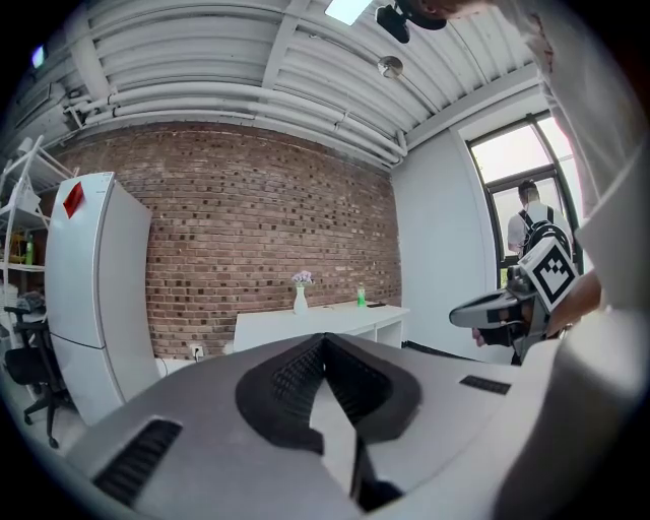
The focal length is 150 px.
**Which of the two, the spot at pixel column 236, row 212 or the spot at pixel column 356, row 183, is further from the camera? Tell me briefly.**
The spot at pixel column 356, row 183 sits farther back.

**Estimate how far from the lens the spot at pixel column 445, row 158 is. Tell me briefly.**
About 133 cm from the camera.

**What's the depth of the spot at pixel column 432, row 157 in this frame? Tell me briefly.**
I'd estimate 148 cm.

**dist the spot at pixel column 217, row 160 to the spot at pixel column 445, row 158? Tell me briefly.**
Approximately 244 cm.

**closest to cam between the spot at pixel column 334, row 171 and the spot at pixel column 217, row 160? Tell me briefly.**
Looks like the spot at pixel column 217, row 160.

